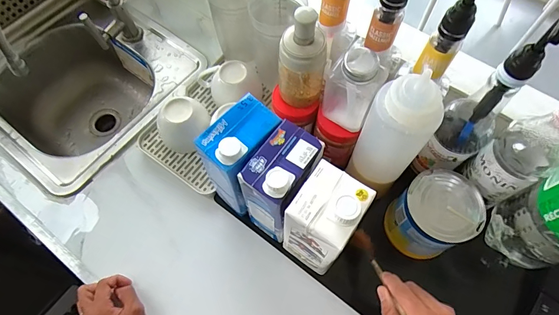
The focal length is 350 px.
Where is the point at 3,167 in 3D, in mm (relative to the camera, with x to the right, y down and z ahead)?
(-457, 17, 584)

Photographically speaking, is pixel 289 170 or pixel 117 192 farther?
pixel 117 192

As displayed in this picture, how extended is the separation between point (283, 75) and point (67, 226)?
0.41 meters

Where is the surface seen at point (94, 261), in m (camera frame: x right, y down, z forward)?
(-0.282, 0.158, 0.538)

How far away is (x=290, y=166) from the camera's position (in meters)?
0.40

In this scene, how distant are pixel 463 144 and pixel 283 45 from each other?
0.892ft

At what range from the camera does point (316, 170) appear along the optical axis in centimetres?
38.8

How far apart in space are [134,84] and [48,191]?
328mm

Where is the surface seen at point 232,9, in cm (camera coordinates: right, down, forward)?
(-7.7, -24.3, 58.2)

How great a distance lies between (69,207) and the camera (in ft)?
1.89

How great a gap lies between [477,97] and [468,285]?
1.201ft

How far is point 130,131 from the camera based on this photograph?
631mm

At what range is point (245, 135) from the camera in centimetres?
41.7

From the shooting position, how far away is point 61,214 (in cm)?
56.9

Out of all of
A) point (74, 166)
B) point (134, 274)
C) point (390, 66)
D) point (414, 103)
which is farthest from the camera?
point (74, 166)

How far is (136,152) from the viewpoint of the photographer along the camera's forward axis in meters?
0.61

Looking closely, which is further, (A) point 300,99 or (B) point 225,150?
(A) point 300,99

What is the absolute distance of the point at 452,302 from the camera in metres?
0.63

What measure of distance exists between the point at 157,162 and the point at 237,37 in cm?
26.0

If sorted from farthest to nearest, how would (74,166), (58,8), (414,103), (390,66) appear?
(58,8)
(74,166)
(390,66)
(414,103)

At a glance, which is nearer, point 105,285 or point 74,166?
point 105,285

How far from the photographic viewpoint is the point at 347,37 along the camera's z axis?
0.49 m

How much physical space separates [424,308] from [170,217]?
39.2 cm
